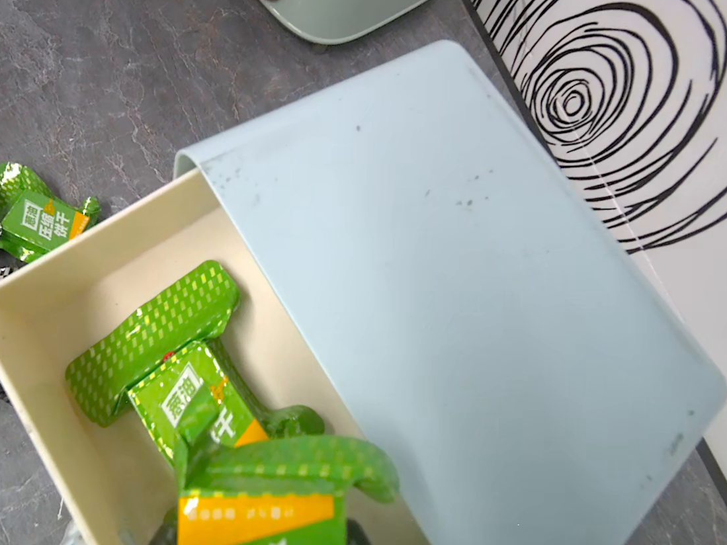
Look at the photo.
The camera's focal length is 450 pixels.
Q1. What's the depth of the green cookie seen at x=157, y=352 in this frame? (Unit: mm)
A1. 144 millimetres

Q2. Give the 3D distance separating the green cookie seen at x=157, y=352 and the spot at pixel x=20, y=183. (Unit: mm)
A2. 188 millimetres

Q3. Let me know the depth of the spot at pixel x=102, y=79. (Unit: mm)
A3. 302 millimetres

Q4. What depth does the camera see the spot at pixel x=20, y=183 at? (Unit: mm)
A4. 238 millimetres

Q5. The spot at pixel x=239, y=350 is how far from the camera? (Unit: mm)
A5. 166 millimetres

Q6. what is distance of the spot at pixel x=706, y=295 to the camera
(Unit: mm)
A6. 452 millimetres

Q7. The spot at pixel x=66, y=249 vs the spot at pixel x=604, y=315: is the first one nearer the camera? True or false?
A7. true

